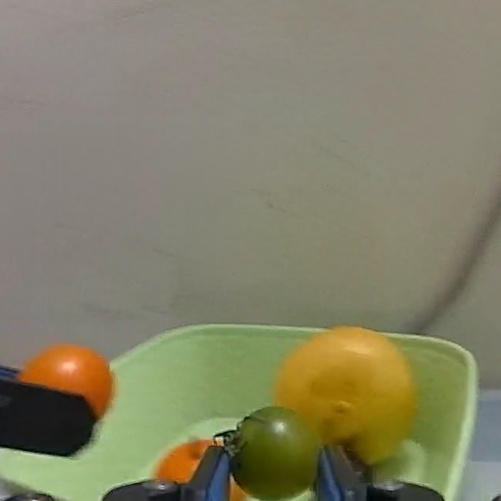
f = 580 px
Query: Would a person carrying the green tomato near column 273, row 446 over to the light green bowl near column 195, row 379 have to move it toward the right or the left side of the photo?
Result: left
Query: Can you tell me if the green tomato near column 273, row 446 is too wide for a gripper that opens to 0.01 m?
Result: yes
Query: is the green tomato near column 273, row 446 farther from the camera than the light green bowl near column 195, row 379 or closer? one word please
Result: closer
